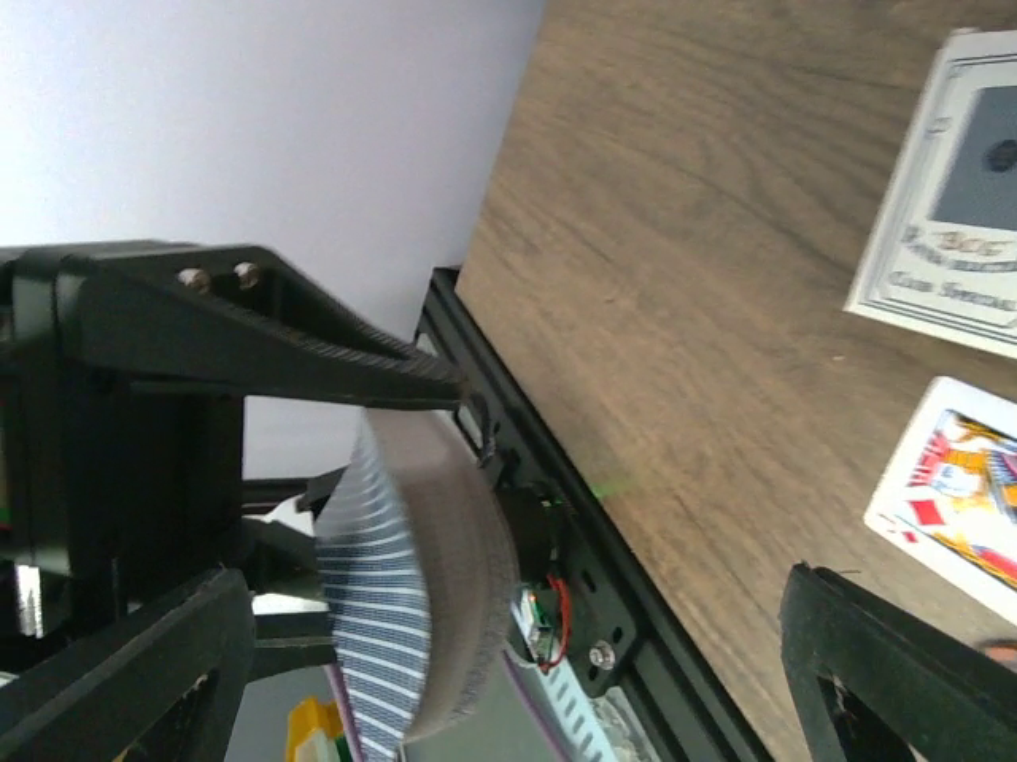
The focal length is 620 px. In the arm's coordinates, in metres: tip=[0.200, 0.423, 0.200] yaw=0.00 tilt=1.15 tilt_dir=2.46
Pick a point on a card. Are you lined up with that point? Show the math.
Card: at (944, 500)
Spot straight below the gripper: right of the image
Offset right in the image ≈ -0.027 m
Offset up in the image ≈ 0.014 m
Image right, in the arm's axes = (cos(yaw), sin(yaw)) = (cos(0.00), sin(0.00)) = (1.000, 0.000)
Image up, in the arm's axes = (-sin(yaw), cos(yaw)) = (0.000, 1.000)
Move = offset right × image right + offset up × image up = -0.027 × (1.000, 0.000) + 0.014 × (0.000, 1.000) = (-0.027, 0.014) m
Goal = tip + move = (0.200, 0.423) + (-0.027, 0.014) = (0.173, 0.437) m
Length of the move = √((-0.027)² + 0.014²) = 0.030 m
Lined up (within 0.02 m)? 0.030 ≥ 0.02, so no
